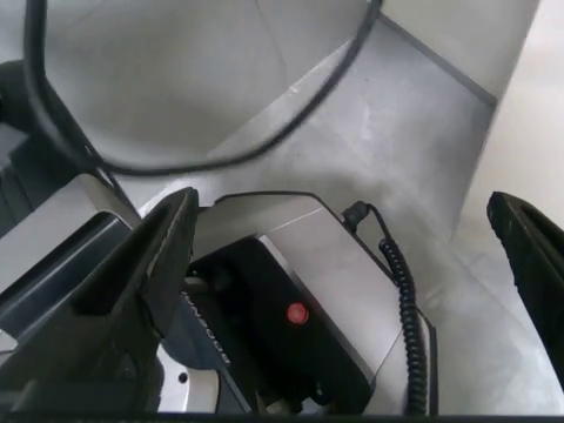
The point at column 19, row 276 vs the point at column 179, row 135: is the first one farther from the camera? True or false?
false
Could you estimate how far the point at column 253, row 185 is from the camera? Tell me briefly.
That's 0.883 m.
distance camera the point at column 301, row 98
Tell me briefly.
Somewhere near 0.886 m.
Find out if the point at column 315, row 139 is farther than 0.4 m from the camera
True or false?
true
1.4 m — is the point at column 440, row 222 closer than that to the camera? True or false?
true
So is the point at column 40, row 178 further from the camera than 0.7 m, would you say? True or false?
false
